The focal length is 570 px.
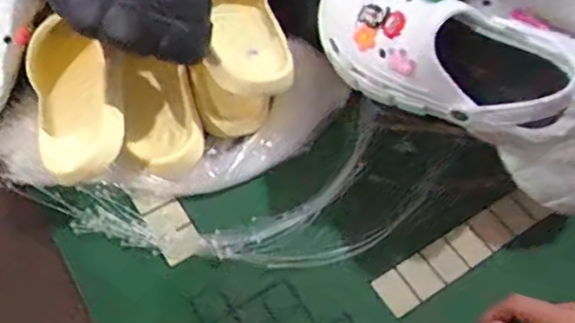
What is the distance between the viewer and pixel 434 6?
469mm

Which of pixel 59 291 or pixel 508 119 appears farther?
pixel 59 291

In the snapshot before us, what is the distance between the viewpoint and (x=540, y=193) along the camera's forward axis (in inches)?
21.08

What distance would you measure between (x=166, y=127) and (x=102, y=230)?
0.397ft

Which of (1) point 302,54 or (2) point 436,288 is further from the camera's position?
(1) point 302,54

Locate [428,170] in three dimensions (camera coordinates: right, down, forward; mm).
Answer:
(155, 9, 639)

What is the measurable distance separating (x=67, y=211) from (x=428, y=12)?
37.7 centimetres

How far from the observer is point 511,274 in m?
0.56

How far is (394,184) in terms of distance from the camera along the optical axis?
64.9 centimetres

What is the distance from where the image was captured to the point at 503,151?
527 millimetres

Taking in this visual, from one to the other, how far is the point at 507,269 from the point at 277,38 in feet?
1.04

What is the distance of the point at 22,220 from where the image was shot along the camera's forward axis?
1.764 ft

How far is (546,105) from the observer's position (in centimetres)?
44.2

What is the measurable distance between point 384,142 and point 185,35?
0.26m

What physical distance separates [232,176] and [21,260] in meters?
0.21

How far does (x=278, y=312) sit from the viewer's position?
52.1 centimetres

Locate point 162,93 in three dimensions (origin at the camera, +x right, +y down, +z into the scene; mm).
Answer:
(-134, -73, 605)

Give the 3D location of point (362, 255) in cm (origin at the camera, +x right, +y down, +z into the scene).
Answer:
(7.2, 9.0, 55.9)

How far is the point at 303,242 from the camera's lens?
0.56 metres

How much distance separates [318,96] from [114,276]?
27.8cm

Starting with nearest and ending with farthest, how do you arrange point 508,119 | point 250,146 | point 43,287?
1. point 508,119
2. point 43,287
3. point 250,146

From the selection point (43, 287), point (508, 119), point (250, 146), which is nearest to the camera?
point (508, 119)

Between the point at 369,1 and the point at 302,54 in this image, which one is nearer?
the point at 369,1
